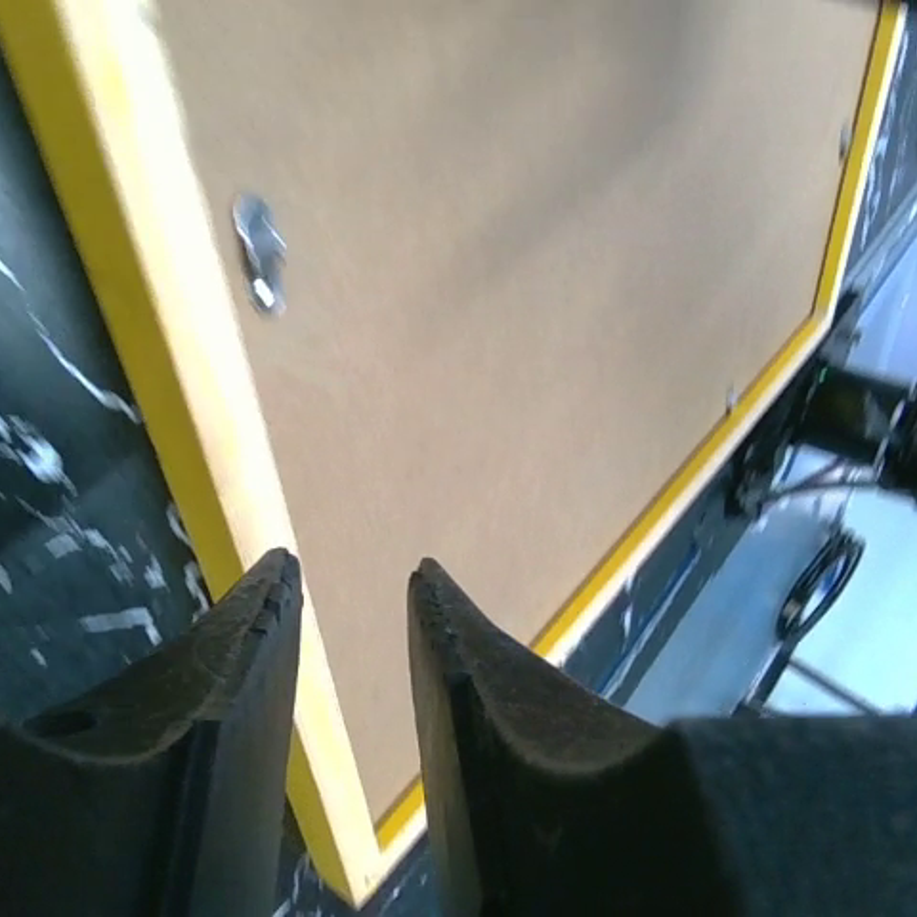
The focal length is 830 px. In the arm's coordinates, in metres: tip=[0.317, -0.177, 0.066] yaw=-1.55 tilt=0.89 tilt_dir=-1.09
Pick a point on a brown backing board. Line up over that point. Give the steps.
Brown backing board: at (543, 170)
Going straight down, the gripper lands at: (231, 499)
Offset right in the picture: about 0.126 m
Offset up in the picture: about 0.045 m
Picture right, in the arm's axes = (cos(yaw), sin(yaw)) = (cos(-1.55), sin(-1.55)) = (0.021, -1.000)
Picture up, in the arm's axes = (-sin(yaw), cos(yaw)) = (1.000, 0.021)
Move = offset right * picture right + offset up * picture up = 0.126 * (0.021, -1.000) + 0.045 * (1.000, 0.021) = (0.048, -0.125) m
Goal = tip + move = (0.317, -0.177) + (0.048, -0.125) = (0.365, -0.302) m
Length of the move = sqrt(0.048^2 + (-0.125)^2) = 0.134 m
Lined up before moving (within 0.02 m)? 0.134 >= 0.02, so no
